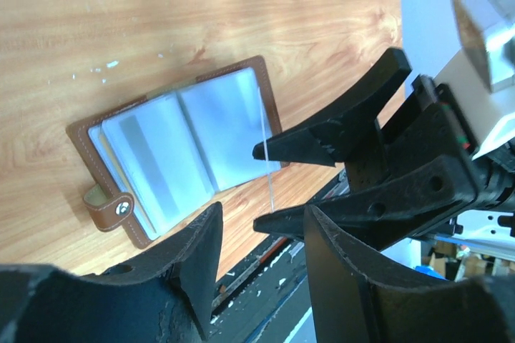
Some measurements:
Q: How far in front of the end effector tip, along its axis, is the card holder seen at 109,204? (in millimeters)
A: The card holder seen at 109,204: 26 mm.
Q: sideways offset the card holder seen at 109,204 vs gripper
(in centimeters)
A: About 9.6 cm left.
